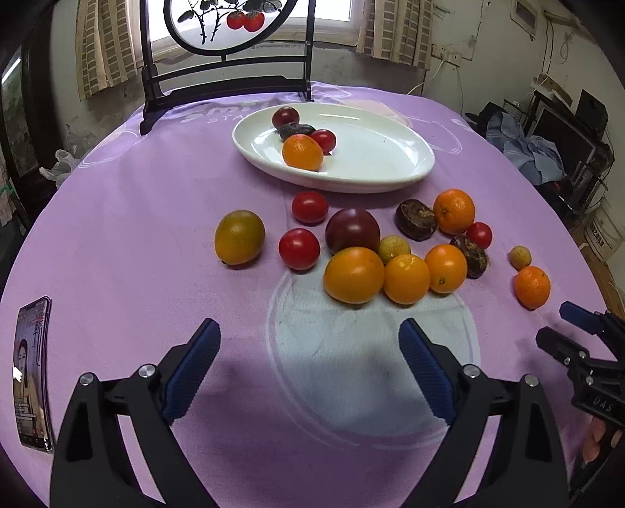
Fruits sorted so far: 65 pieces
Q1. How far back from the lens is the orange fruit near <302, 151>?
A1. Around 0.225 metres.

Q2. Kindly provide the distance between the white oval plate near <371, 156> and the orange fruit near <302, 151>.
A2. Around 0.112 metres.

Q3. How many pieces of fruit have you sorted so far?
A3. I have sorted 65 pieces of fruit so far.

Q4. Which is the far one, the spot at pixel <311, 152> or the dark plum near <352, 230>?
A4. The spot at pixel <311, 152>.

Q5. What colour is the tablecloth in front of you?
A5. Light purple.

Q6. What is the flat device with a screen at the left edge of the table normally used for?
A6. It is normally used for making calls, sending messages and running apps.

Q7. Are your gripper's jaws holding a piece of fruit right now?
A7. No, they are empty.

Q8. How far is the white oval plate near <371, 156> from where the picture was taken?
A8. Around 0.288 metres.

